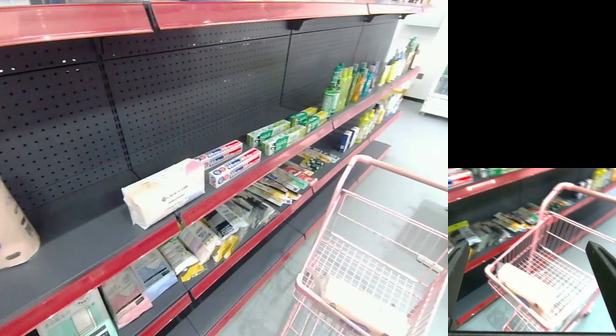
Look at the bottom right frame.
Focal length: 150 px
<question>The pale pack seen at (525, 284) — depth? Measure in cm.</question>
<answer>~48.8 cm</answer>
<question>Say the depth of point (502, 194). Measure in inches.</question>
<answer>~45.0 in</answer>
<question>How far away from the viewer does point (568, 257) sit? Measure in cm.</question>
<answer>~172.8 cm</answer>
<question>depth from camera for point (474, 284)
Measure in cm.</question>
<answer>~118.9 cm</answer>
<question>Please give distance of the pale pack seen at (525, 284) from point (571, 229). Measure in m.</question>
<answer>~1.384 m</answer>
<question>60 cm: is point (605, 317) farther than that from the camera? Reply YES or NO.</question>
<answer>YES</answer>
